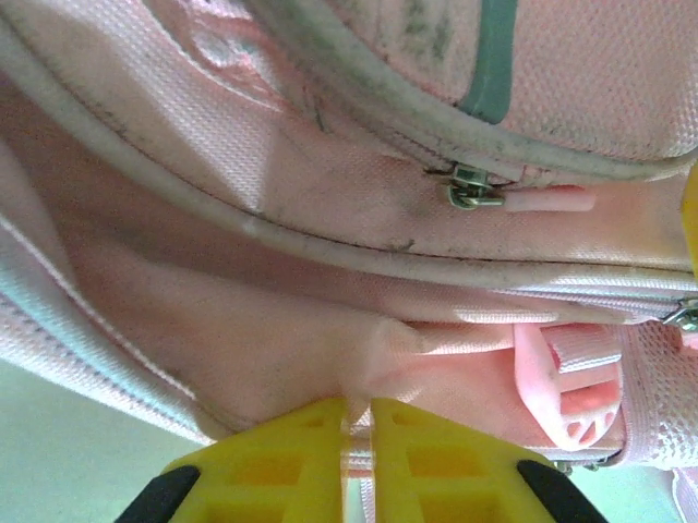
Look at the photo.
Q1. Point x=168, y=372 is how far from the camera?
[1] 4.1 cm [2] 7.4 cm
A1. [2]

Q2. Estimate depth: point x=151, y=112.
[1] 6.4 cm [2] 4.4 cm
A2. [1]

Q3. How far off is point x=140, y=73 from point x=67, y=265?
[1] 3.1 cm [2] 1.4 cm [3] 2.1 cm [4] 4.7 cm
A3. [1]

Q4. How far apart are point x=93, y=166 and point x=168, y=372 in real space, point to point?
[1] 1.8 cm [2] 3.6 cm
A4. [2]

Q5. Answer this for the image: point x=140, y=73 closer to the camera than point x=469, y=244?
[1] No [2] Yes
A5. [2]

